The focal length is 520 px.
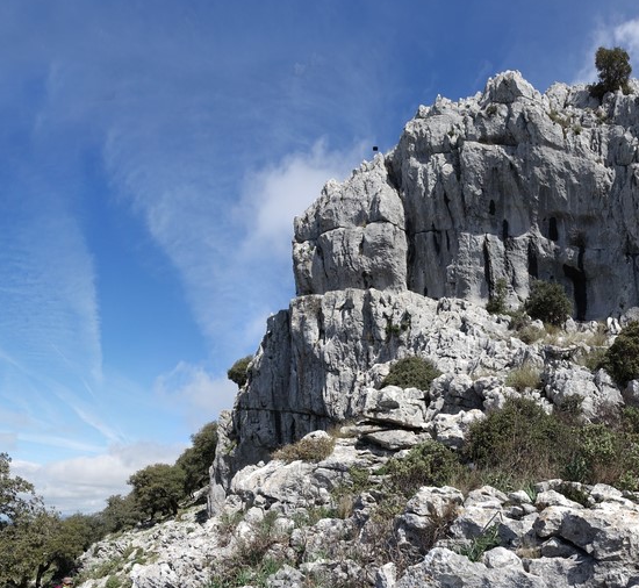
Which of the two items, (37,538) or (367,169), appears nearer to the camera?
(37,538)

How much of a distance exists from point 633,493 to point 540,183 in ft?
139

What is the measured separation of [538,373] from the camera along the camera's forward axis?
17.1 metres

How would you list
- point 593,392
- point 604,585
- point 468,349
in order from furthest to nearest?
point 468,349, point 593,392, point 604,585

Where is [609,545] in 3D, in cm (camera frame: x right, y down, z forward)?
(308, 268, 540)

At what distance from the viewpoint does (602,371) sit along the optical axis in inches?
595

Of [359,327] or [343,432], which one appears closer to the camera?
[343,432]

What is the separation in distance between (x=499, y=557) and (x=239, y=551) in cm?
563

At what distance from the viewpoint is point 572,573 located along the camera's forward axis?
5427 mm

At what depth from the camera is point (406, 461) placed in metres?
11.2

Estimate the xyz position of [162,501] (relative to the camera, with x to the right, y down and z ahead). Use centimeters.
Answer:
(-1598, 2109, 5279)

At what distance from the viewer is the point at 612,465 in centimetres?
884

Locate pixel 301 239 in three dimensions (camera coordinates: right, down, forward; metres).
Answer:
(-1.74, -5.25, 51.60)

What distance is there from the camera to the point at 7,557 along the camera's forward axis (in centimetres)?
2242

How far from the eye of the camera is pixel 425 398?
57.8ft

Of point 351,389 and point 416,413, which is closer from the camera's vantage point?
point 416,413

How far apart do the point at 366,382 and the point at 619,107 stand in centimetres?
3503

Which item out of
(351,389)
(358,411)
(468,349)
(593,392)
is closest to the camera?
(593,392)

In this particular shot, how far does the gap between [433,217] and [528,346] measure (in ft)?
81.5

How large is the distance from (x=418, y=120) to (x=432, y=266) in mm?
15090

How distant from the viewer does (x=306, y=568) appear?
7828 millimetres

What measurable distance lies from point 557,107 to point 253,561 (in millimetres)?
52594

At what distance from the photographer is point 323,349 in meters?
43.2
